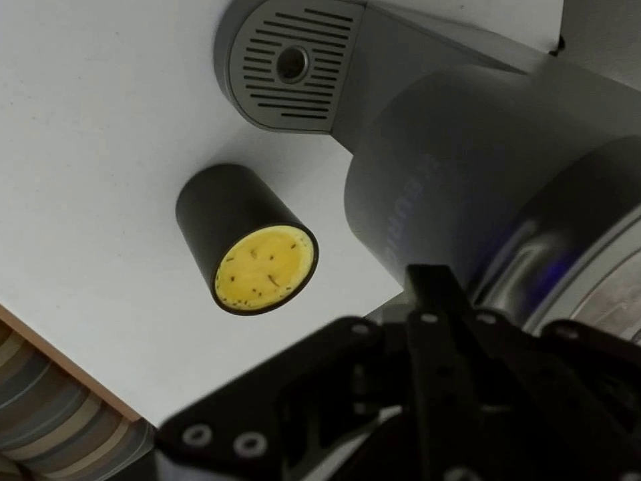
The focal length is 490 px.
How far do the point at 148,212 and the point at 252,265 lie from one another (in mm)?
111

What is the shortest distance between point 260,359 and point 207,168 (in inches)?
11.11

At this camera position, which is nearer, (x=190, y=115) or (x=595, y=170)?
(x=595, y=170)

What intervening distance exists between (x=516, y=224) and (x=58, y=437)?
1.988 ft

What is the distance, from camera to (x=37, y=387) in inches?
21.20

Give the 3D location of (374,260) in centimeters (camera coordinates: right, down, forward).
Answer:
(6.9, 2.5, 61.0)

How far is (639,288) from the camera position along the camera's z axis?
0.617ft

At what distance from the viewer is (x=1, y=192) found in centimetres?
36.0

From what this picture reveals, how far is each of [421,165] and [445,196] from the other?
0.76 inches

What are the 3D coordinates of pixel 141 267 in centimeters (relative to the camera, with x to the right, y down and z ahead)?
(-16.2, 2.5, 45.4)

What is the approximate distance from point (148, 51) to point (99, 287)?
0.21 m

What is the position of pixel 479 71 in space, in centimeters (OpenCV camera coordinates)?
(7.6, -8.1, 23.1)

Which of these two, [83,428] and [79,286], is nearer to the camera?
[79,286]

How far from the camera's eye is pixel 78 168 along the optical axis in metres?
0.38

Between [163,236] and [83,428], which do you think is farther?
[83,428]

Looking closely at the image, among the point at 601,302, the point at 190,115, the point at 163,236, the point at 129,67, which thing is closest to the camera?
the point at 601,302

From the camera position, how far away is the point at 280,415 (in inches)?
3.66

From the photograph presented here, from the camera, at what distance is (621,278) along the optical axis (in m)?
0.17

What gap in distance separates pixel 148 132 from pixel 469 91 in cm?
26.4

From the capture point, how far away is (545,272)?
15.5cm

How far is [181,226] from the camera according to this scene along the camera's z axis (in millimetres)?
430

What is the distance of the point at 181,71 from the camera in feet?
1.22

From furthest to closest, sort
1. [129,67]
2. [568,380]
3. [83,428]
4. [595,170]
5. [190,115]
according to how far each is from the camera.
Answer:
1. [83,428]
2. [190,115]
3. [129,67]
4. [595,170]
5. [568,380]
